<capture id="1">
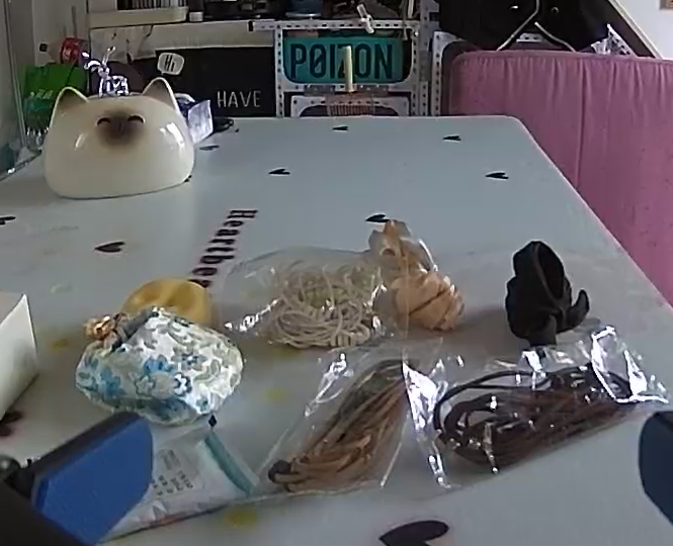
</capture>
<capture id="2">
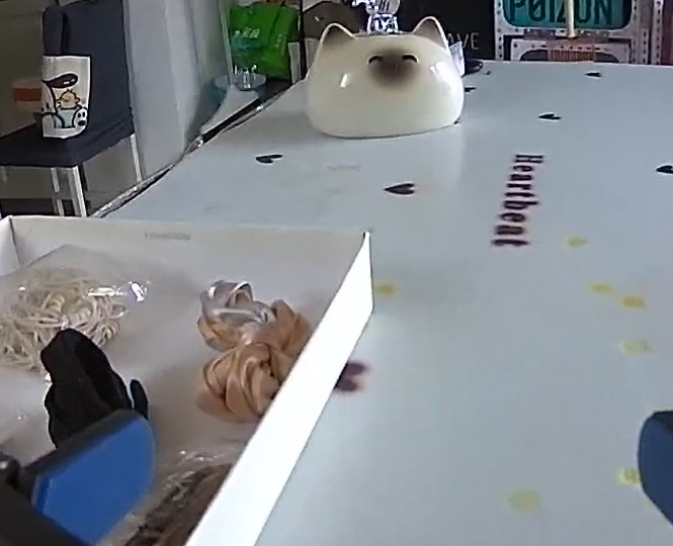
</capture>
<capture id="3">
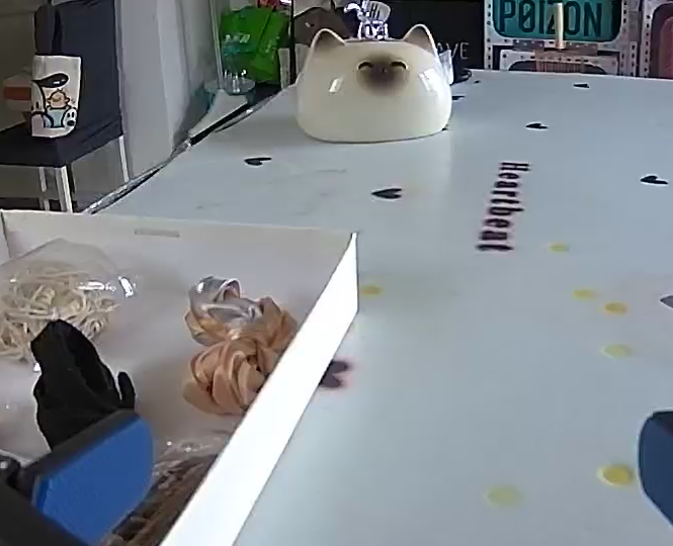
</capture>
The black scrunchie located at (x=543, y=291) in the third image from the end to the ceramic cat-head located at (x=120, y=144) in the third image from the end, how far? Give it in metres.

About 0.508 m, straight-line.

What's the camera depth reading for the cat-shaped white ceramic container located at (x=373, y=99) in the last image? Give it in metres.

It's about 0.787 m away.

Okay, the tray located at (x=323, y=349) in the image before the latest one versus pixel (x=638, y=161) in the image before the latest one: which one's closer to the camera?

Closer: the tray located at (x=323, y=349) in the image before the latest one

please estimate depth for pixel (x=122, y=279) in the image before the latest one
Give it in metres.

0.485 m from the camera.

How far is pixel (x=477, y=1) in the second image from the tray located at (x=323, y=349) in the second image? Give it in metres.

That's roughly 1.892 m.

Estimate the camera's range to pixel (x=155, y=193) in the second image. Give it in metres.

Looks like 0.690 m.

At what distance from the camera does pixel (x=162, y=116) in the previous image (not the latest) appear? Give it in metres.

The camera is 2.383 m from pixel (x=162, y=116) in the previous image (not the latest).

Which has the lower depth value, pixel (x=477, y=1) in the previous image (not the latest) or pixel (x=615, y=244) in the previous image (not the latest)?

Pretty sure it's pixel (x=615, y=244) in the previous image (not the latest).

